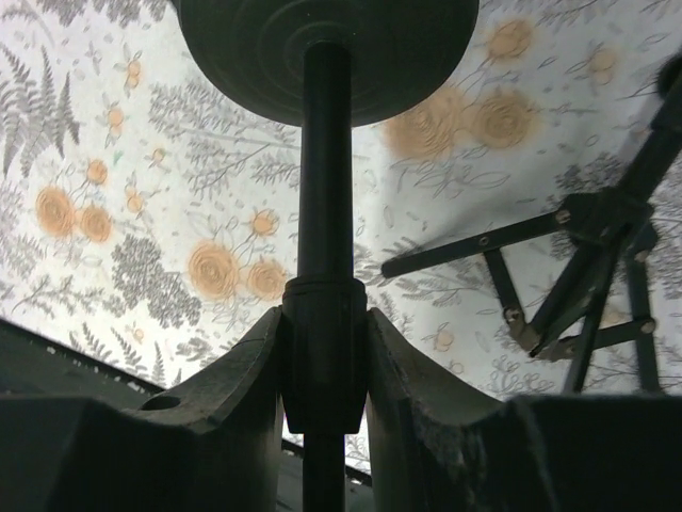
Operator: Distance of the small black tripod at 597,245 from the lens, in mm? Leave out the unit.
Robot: 200
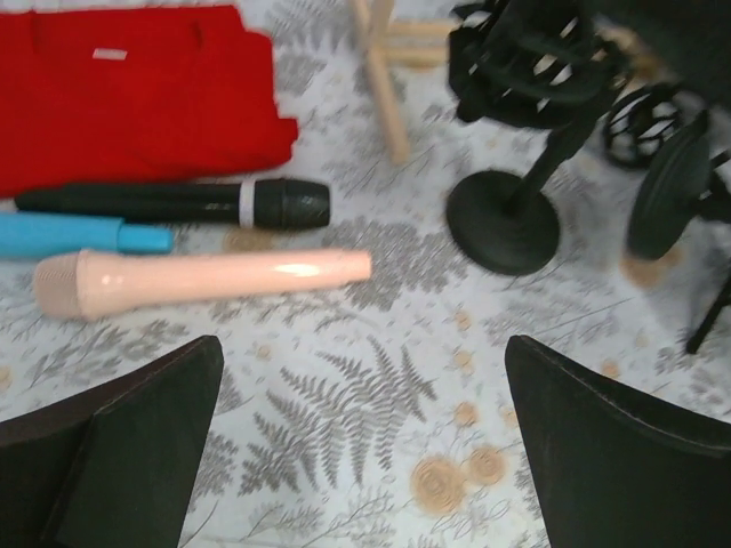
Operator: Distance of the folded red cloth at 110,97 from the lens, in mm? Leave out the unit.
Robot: 411
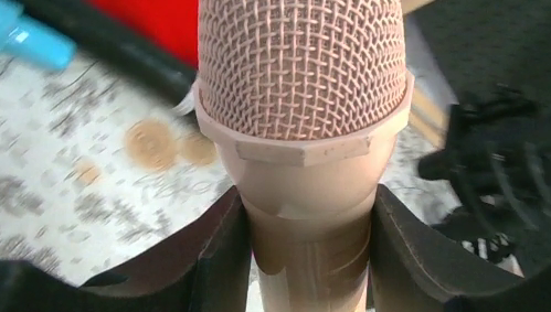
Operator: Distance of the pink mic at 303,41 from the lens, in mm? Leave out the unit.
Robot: 86
